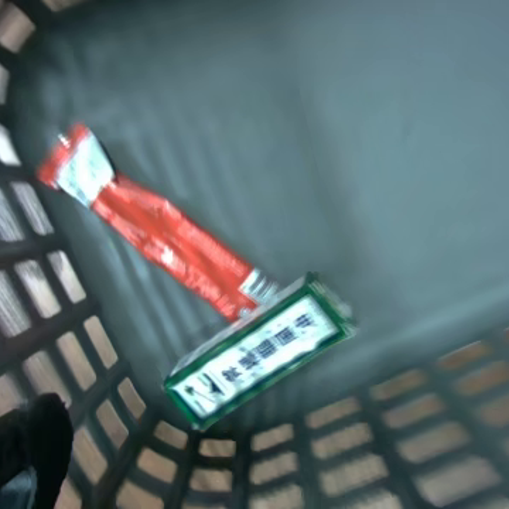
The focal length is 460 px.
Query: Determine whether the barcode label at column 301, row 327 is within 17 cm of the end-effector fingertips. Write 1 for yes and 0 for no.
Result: 1
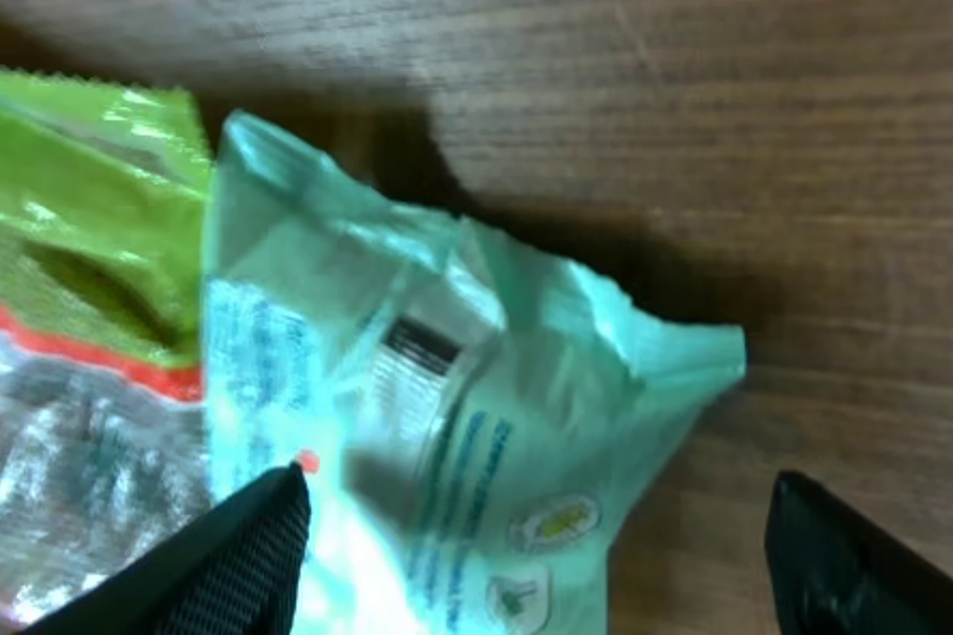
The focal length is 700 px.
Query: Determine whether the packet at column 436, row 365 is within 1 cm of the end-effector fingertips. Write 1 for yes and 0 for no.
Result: 0
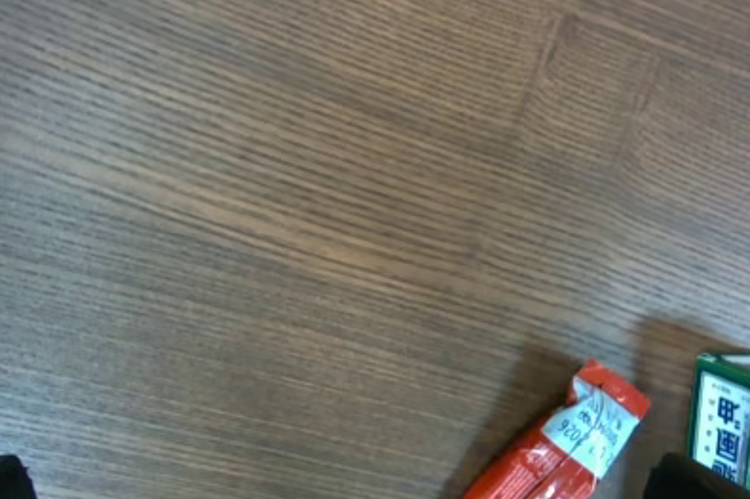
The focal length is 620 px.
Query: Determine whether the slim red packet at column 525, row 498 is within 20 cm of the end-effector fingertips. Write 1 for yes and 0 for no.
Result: 1
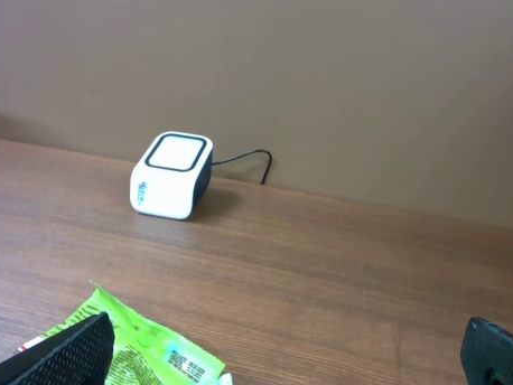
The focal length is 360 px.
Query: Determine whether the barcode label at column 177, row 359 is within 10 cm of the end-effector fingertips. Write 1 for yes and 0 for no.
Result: 0
